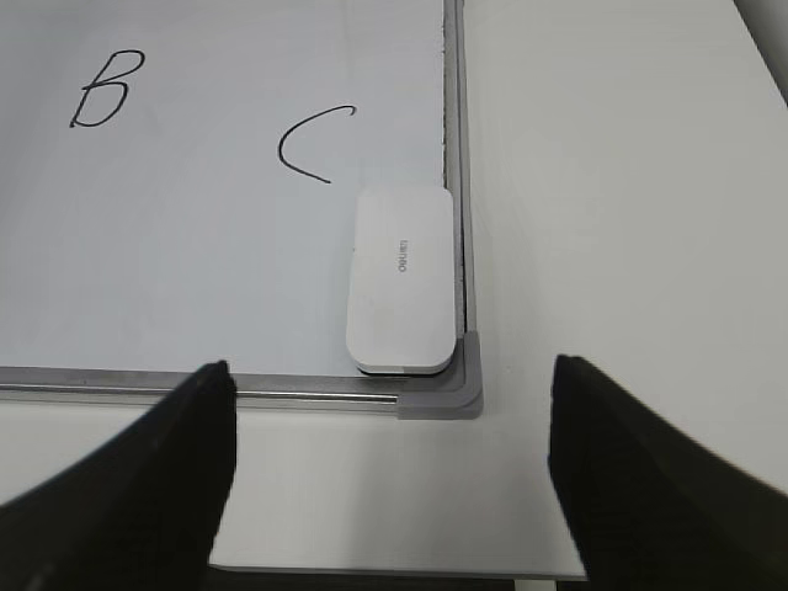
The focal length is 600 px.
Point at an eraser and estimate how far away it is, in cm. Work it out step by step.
Position in the image: (400, 277)
Opposite edges: (350, 280), (456, 280)
Apparent span = 456 - 350 = 106 px
True span ≈ 6.2 cm
Distance from the camera = focal length · true span / apparent span = 600 · 6.2 / 106 = 35.1 cm
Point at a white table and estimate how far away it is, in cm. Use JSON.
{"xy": [616, 185], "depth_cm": 42.4}
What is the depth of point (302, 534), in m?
0.302
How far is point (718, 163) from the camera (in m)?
0.431
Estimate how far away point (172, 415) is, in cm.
9.4
